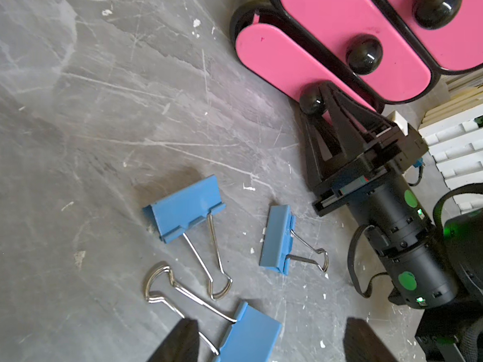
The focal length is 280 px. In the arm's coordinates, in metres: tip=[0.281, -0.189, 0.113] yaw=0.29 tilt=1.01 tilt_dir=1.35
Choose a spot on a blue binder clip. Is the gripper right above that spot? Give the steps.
Blue binder clip: at (280, 226)
Going straight down, the gripper lands at: (161, 314)
Gap right in the picture ≈ 0.088 m
Gap up in the picture ≈ 0.060 m
Picture right, in the arm's axes = (cos(yaw), sin(yaw)) = (cos(0.29), sin(0.29)) = (0.958, 0.286)
Picture up, in the arm's axes = (-sin(yaw), cos(yaw)) = (-0.286, 0.958)
Move = gap right × picture right + gap up × picture up = 0.088 × (0.958, 0.286) + 0.060 × (-0.286, 0.958) = (0.067, 0.083) m
New position = tip + move = (0.281, -0.189) + (0.067, 0.083) = (0.348, -0.106) m
Length of the move = √(0.067² + 0.083²) = 0.107 m
Lined up (within 0.02 m)? 0.107 ≥ 0.02, so no
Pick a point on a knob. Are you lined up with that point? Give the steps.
Knob: at (438, 2)
Going straight down, the gripper lands at: (161, 314)
Gap right in the picture ≈ 0.107 m
Gap up in the picture ≈ 0.182 m
Picture right, in the arm's axes = (cos(yaw), sin(yaw)) = (cos(0.29), sin(0.29)) = (0.958, 0.286)
Picture up, in the arm's axes = (-sin(yaw), cos(yaw)) = (-0.286, 0.958)
Move = gap right × picture right + gap up × picture up = 0.107 × (0.958, 0.286) + 0.182 × (-0.286, 0.958) = (0.050, 0.205) m
New position = tip + move = (0.281, -0.189) + (0.050, 0.205) = (0.331, 0.016) m
Length of the move = √(0.050² + 0.205²) = 0.211 m
Lined up (within 0.02 m)? 0.211 ≥ 0.02, so no
